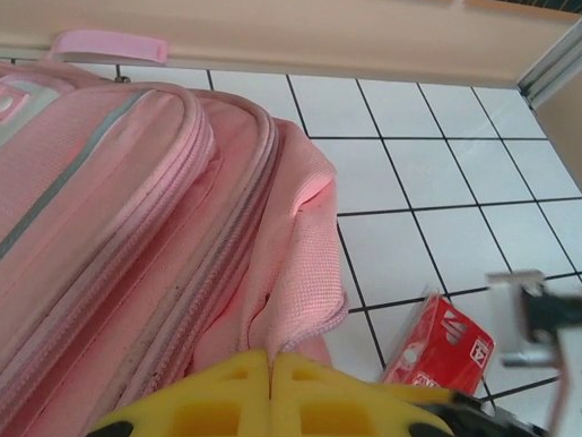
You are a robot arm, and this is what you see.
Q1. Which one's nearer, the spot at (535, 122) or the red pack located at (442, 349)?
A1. The red pack located at (442, 349)

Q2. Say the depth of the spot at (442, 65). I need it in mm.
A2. Approximately 669 mm

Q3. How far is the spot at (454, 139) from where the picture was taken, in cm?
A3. Approximately 59.6 cm

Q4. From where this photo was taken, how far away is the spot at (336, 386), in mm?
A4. Approximately 76 mm

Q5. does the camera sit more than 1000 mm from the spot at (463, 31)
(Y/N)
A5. N

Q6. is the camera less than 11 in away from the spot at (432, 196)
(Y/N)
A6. N

